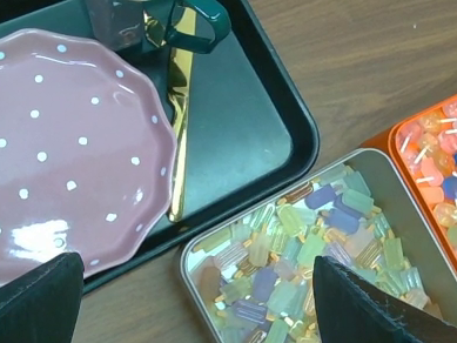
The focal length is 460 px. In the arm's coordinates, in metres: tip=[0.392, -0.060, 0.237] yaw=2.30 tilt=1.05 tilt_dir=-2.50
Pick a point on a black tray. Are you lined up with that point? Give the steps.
Black tray: at (253, 129)
Where the gripper would land if it went straight down: (162, 277)
Offset right in the image ~ 0.074 m
Offset up in the image ~ 0.126 m
Image right, in the arm's axes = (cos(yaw), sin(yaw)) = (cos(2.30), sin(2.30)) = (-0.666, 0.746)
Image up, in the arm's axes = (-sin(yaw), cos(yaw)) = (-0.746, -0.666)
Move = offset right * image right + offset up * image up = 0.074 * (-0.666, 0.746) + 0.126 * (-0.746, -0.666) = (-0.143, -0.029) m
New position = tip + move = (0.392, -0.060) + (-0.143, -0.029) = (0.249, -0.089) m
Length of the move = sqrt((-0.143)**2 + (-0.029)**2) = 0.146 m
Lined up (within 0.02 m)? 0.146 >= 0.02, so no
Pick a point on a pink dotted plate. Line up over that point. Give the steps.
Pink dotted plate: at (39, 147)
Where the gripper would land if it went straight down: (162, 277)
Offset right in the image ~ -0.098 m
Offset up in the image ~ 0.096 m
Image right, in the arm's axes = (cos(yaw), sin(yaw)) = (cos(2.30), sin(2.30)) = (-0.666, 0.746)
Image up, in the arm's axes = (-sin(yaw), cos(yaw)) = (-0.746, -0.666)
Move = offset right * image right + offset up * image up = -0.098 * (-0.666, 0.746) + 0.096 * (-0.746, -0.666) = (-0.006, -0.137) m
New position = tip + move = (0.392, -0.060) + (-0.006, -0.137) = (0.386, -0.197) m
Length of the move = sqrt((-0.006)**2 + (-0.137)**2) = 0.137 m
Already lined up (within 0.02 m)? 0.137 >= 0.02, so no
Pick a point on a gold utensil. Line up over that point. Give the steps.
Gold utensil: at (185, 61)
Where the gripper would land if it went straight down: (162, 277)
Offset right in the image ~ 0.012 m
Offset up in the image ~ 0.181 m
Image right, in the arm's axes = (cos(yaw), sin(yaw)) = (cos(2.30), sin(2.30)) = (-0.666, 0.746)
Image up, in the arm's axes = (-sin(yaw), cos(yaw)) = (-0.746, -0.666)
Move = offset right * image right + offset up * image up = 0.012 * (-0.666, 0.746) + 0.181 * (-0.746, -0.666) = (-0.143, -0.112) m
New position = tip + move = (0.392, -0.060) + (-0.143, -0.112) = (0.249, -0.172) m
Length of the move = sqrt((-0.143)**2 + (-0.112)**2) = 0.182 m
Already lined up (within 0.02 m)? 0.182 >= 0.02, so no
